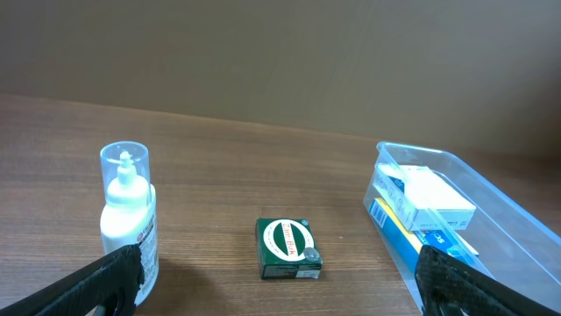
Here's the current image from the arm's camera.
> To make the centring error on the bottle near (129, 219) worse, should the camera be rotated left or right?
Right
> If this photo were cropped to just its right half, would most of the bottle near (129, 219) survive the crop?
No
